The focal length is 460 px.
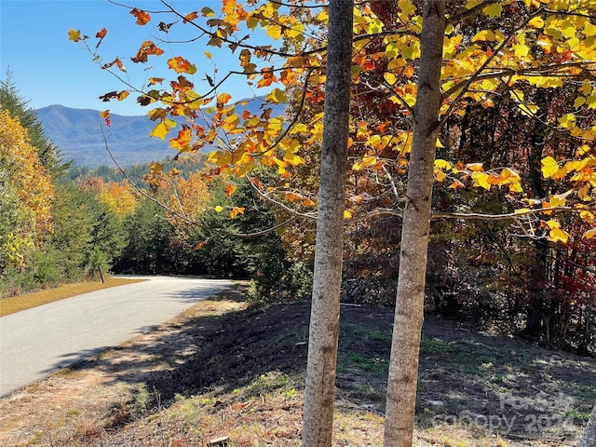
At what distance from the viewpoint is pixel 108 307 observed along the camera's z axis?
14.4 metres

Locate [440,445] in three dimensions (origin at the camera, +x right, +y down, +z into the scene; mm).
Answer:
(1058, 1654, 3426)

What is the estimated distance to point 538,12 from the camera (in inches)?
75.0

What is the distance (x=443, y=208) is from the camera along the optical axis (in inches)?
327

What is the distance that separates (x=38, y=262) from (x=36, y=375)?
15.2 m

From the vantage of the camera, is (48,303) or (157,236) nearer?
(48,303)

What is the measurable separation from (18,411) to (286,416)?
14.8ft

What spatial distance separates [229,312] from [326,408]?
13693 mm

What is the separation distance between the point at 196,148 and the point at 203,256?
102 ft

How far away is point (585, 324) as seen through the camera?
895 centimetres

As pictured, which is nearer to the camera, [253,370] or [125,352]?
[253,370]

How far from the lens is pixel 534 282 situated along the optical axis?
837cm

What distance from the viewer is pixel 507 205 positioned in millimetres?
8016

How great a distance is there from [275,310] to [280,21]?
1025 cm

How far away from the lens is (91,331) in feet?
36.4

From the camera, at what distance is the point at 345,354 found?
6.27m

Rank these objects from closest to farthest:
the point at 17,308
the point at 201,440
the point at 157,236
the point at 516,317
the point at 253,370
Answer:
the point at 201,440
the point at 253,370
the point at 516,317
the point at 17,308
the point at 157,236

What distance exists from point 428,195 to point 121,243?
117ft

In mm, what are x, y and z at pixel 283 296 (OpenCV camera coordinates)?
(-477, 2417, 15211)

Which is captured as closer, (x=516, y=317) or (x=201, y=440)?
(x=201, y=440)

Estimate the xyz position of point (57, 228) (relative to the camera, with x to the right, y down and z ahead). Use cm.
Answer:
(-1401, 30, 2677)

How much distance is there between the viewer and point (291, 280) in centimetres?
1532

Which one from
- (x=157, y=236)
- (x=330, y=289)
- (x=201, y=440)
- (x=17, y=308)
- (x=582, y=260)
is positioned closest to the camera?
(x=330, y=289)
